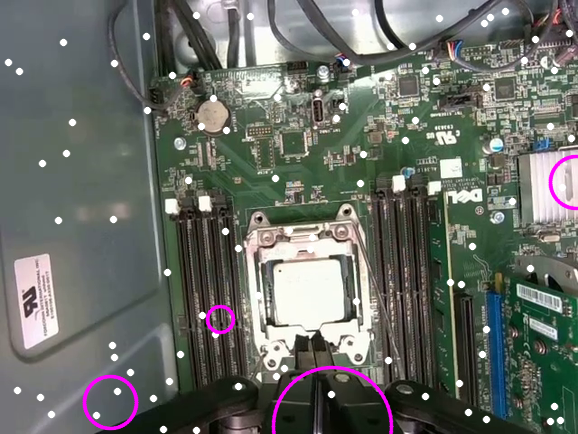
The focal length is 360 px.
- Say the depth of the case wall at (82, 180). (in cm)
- 15.7 cm.
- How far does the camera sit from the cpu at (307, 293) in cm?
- 22.4 cm.
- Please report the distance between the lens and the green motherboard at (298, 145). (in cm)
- 22.8 cm.
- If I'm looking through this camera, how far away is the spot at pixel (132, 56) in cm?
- 21.4 cm.
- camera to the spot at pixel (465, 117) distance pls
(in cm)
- 22.2 cm.
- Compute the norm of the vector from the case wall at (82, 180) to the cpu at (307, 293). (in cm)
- 13.8 cm.
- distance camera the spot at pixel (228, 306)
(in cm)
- 23.4 cm.
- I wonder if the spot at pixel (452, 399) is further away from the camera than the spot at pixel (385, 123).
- No.
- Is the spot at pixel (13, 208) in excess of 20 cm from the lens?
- No.
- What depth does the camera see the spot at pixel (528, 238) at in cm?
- 22.4 cm.
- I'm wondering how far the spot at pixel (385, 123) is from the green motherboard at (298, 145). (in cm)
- 5.6 cm.
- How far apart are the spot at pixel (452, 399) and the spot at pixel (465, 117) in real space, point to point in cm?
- 17.9 cm.
